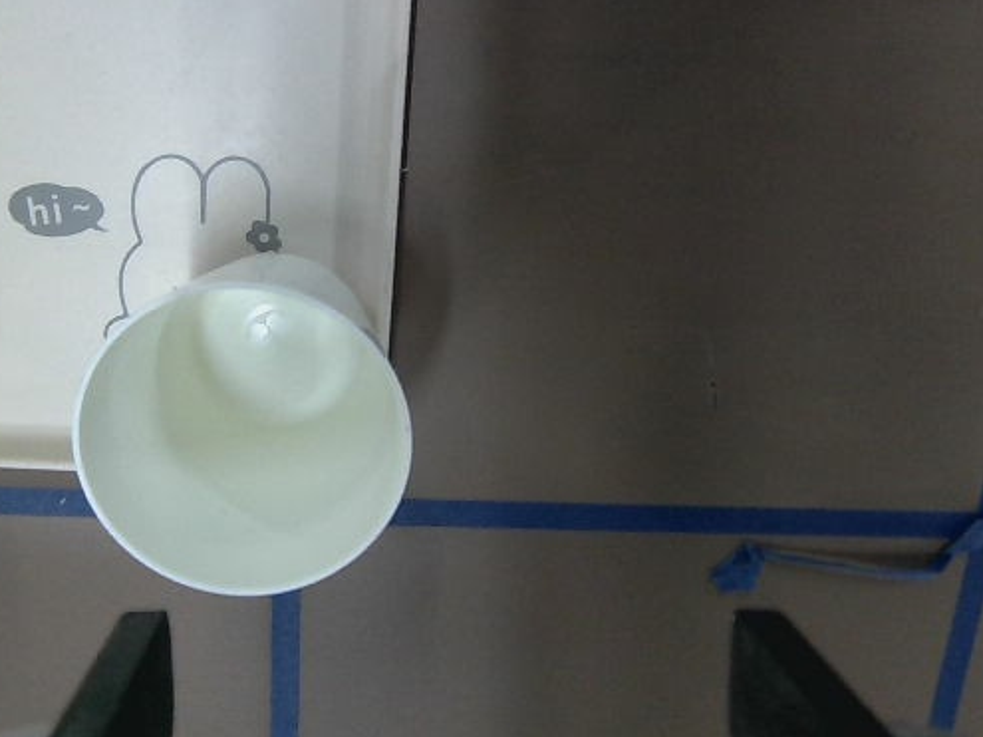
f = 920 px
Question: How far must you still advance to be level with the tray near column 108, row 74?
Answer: 4.8 in

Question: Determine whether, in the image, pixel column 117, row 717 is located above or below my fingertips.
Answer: below

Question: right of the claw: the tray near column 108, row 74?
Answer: no

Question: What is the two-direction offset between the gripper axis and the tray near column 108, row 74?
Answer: left: 3.8 in; up: 4.3 in

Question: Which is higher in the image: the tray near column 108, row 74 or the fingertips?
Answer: the tray near column 108, row 74

